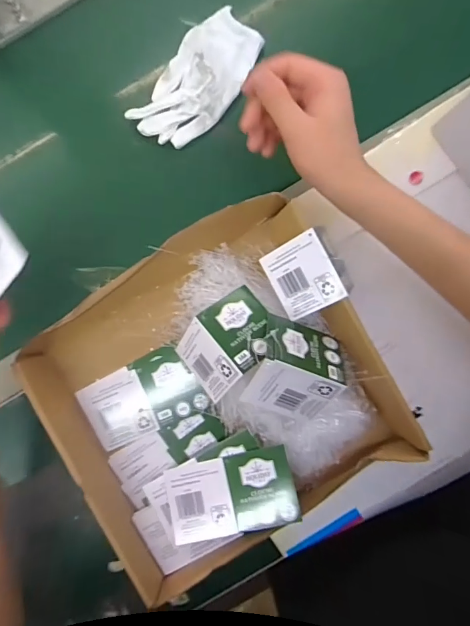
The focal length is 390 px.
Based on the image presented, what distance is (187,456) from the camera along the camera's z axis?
0.409 meters

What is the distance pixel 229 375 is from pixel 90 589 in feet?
0.972

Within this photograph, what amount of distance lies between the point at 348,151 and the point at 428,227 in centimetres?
9.2

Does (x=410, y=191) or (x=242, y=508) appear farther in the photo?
(x=410, y=191)

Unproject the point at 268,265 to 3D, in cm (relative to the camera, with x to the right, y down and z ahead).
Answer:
(3.3, -4.6, 38.5)

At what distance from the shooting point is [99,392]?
41.7 cm

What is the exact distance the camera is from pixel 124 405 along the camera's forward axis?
419mm

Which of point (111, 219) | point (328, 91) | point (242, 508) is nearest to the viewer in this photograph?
point (328, 91)

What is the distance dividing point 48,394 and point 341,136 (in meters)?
0.359

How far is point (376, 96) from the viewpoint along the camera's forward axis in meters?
1.015

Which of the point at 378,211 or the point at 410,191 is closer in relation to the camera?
the point at 378,211

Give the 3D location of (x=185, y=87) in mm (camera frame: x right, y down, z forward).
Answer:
(-53, -244, 426)

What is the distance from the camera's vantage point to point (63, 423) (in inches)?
15.17

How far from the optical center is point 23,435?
0.451 metres

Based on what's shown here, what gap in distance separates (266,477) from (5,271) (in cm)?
29.0

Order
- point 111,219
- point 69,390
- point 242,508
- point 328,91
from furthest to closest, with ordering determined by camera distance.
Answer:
point 111,219 → point 69,390 → point 242,508 → point 328,91

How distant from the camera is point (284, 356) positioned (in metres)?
0.340

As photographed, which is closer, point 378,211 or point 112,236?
point 378,211

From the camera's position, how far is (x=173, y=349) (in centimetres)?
40.6

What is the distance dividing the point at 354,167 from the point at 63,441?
0.362 m

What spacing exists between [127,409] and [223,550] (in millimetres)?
169

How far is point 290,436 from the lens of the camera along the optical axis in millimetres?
384

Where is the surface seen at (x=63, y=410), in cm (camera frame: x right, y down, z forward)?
(-17.2, 9.8, 39.2)
